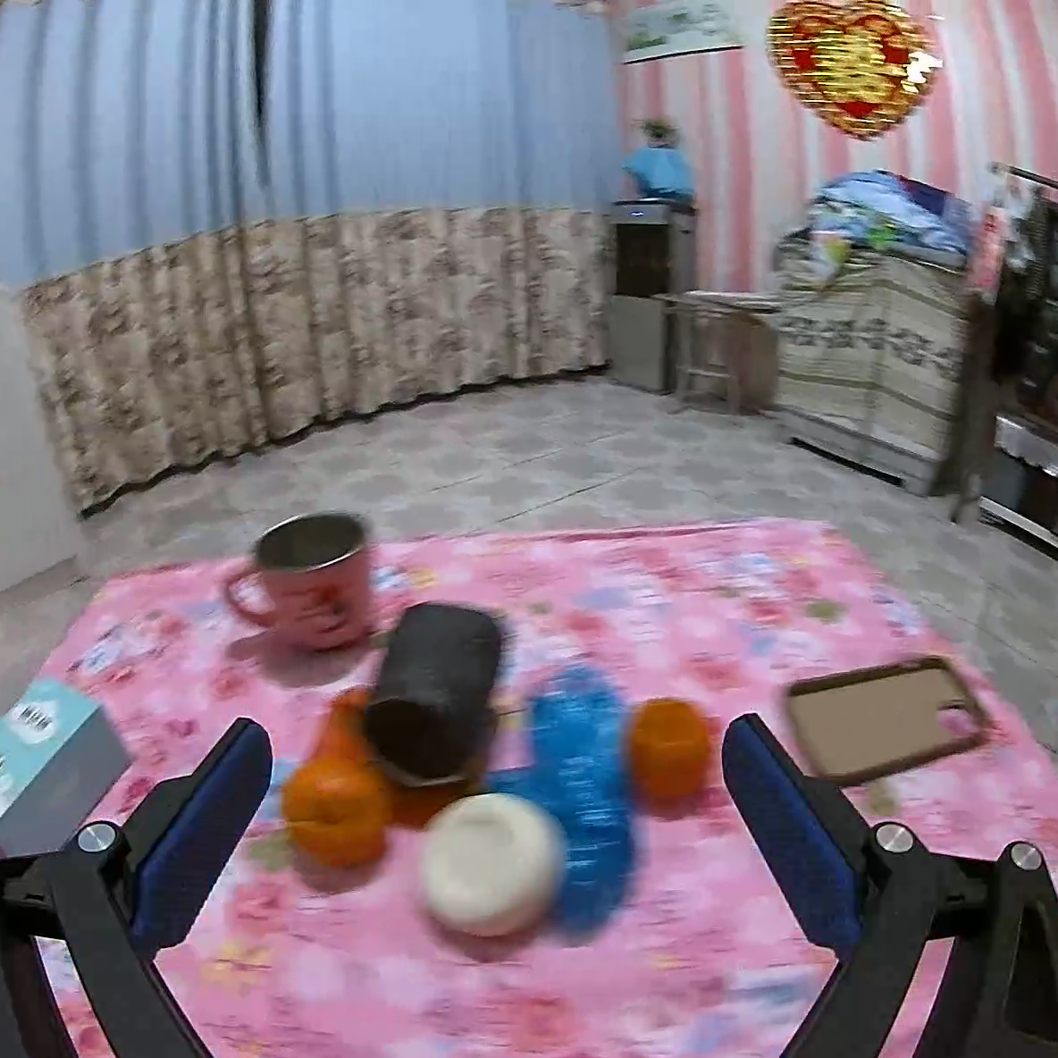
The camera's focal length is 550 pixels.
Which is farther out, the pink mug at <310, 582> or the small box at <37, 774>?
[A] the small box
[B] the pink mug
[B]
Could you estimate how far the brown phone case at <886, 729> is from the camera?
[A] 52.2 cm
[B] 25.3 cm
[B]
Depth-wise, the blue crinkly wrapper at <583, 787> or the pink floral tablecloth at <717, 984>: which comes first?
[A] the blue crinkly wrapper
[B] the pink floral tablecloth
[B]
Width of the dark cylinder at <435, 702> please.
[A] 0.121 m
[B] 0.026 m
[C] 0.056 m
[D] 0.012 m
[C]
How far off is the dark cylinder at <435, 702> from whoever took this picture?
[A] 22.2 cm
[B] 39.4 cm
[A]
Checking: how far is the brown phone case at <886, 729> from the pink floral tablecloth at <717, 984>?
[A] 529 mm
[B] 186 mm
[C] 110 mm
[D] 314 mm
[B]
